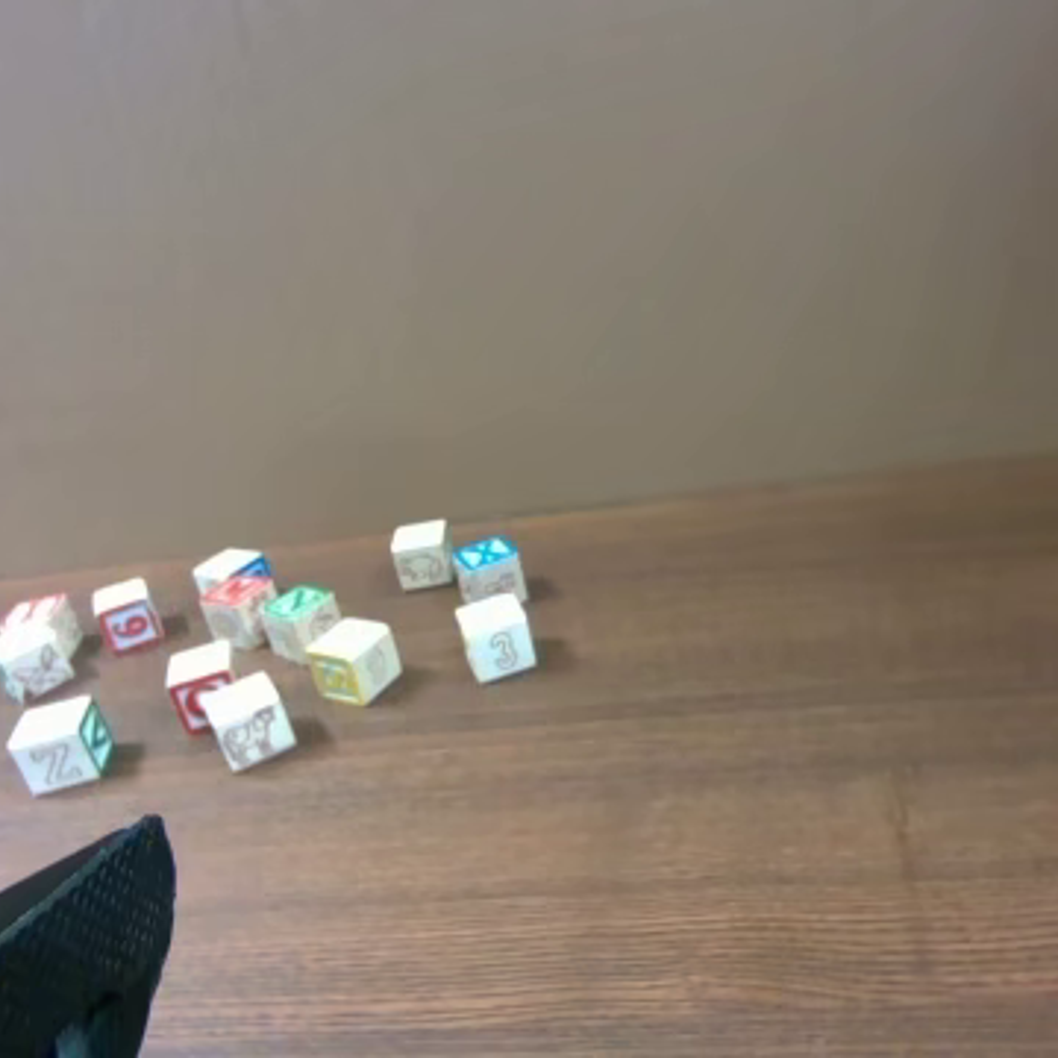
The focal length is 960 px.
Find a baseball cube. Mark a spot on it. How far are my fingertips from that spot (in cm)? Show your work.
Where the fingertips would meet: at (629, 876), depth ≈ 9.5 cm
Baseball cube: at (63, 736), depth ≈ 42.8 cm
Ahead = object depth - fingertip depth = 42.8 - 9.5 = 33.3 cm
Right of the fingertips ≈ -25.7 cm
Down from the fingertips ≈ 6.0 cm
Distance = √(ahead² + right² + down²) = √(33.3² + (-25.7)² + 6.0²) = 42.5 cm
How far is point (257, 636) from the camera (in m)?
0.533
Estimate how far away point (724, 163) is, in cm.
55.4
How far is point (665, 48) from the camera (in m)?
0.528
